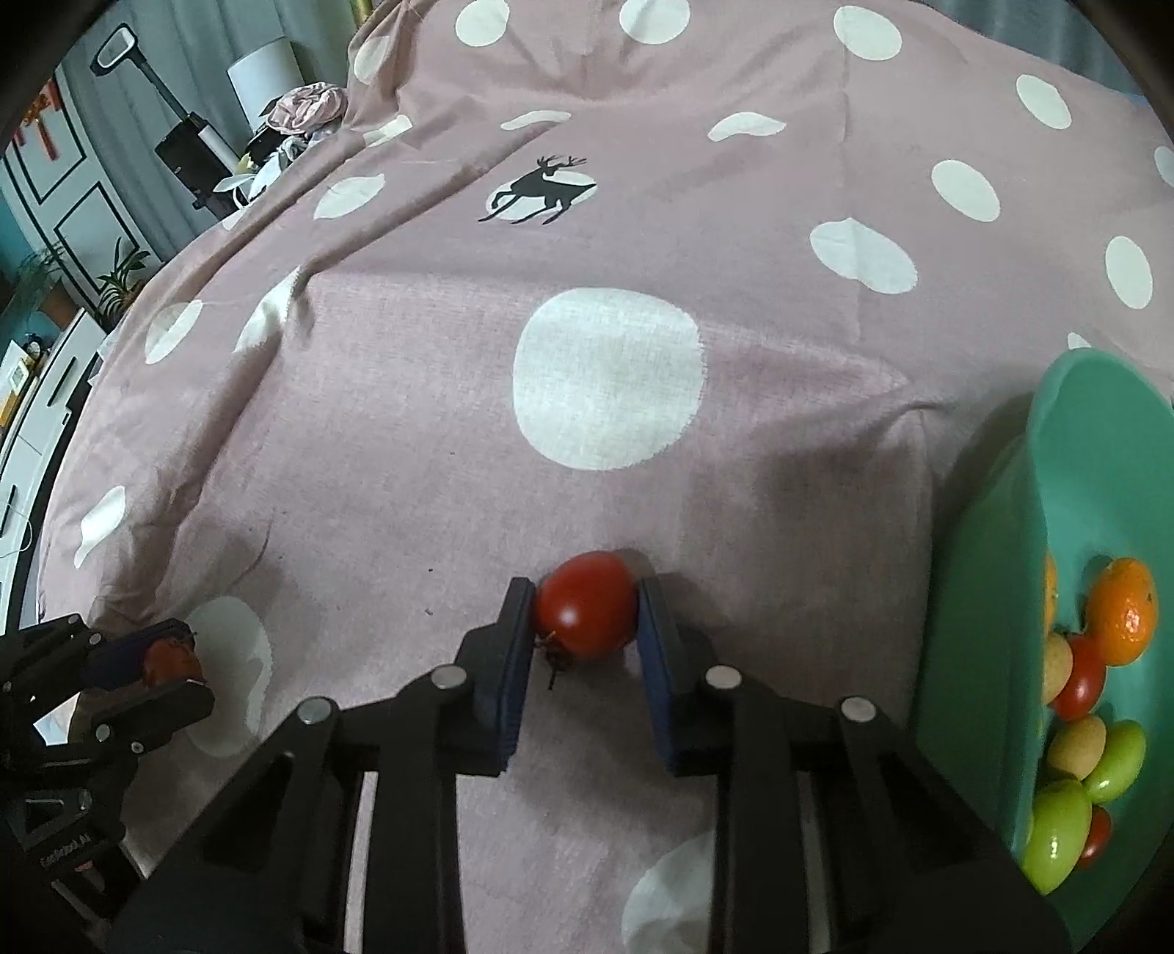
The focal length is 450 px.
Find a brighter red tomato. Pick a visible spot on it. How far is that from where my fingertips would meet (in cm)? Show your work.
Where the fingertips would meet: pixel (594, 603), depth ≈ 12.9 cm
Brighter red tomato: pixel (585, 607), depth ≈ 10.4 cm
Ahead = object depth - fingertip depth = 10.4 - 12.9 = -2.5 cm
Right of the fingertips ≈ -0.2 cm
Down from the fingertips ≈ -0.6 cm
Distance = √(ahead² + right² + down²) = √((-2.5)² + (-0.2)² + (-0.6)²) = 2.6 cm
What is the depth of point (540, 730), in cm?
11.1
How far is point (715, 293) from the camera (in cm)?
18.1
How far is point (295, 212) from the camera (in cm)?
29.0
